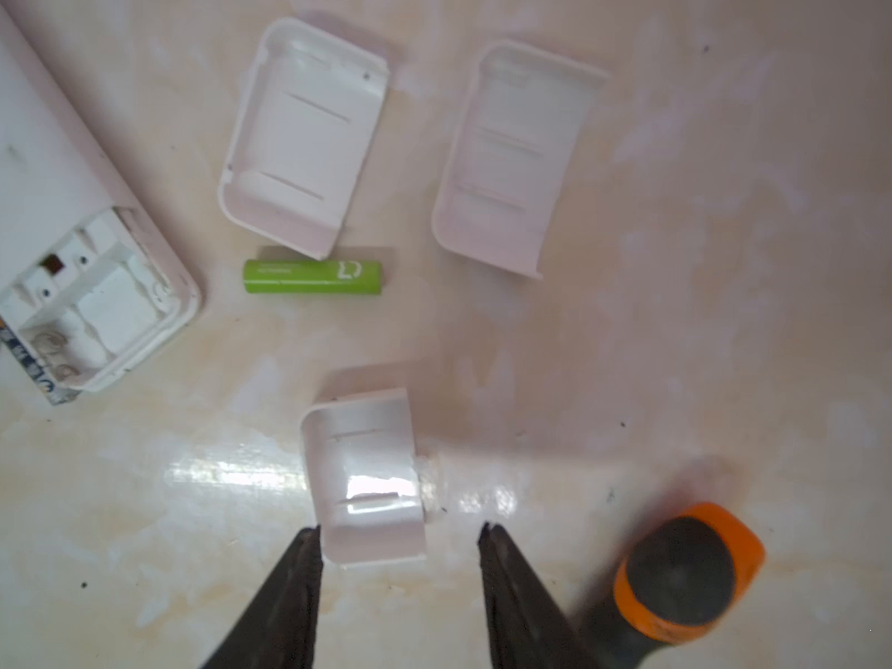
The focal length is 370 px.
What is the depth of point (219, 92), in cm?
11.7
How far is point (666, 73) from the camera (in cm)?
11.3
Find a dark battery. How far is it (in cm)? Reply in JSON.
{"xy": [30, 367], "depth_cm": 12.3}
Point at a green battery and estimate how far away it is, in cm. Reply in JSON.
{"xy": [311, 279], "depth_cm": 11.5}
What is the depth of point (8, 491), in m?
0.140
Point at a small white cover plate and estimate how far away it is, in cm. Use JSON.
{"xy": [363, 475], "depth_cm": 13.5}
